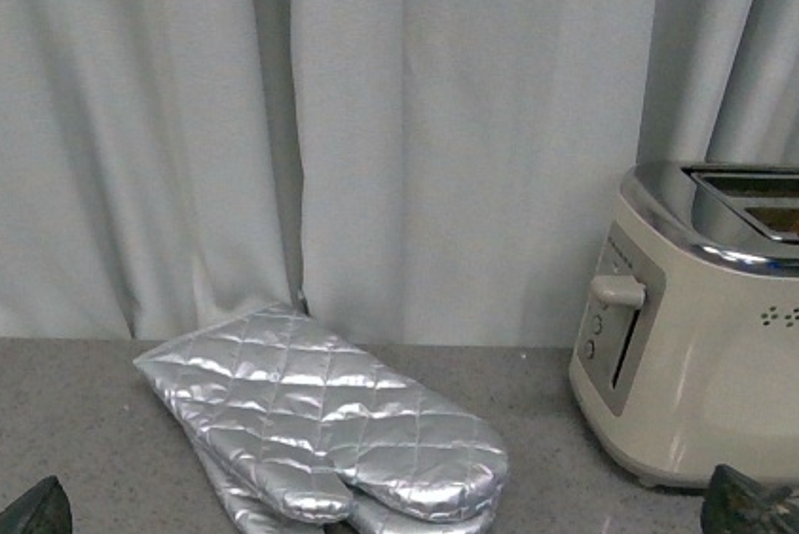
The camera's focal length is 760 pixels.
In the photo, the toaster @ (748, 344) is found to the right of the gripper.
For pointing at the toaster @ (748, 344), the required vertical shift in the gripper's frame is down.
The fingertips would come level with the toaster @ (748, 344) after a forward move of 0.308 metres.
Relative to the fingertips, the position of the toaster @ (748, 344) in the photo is higher.
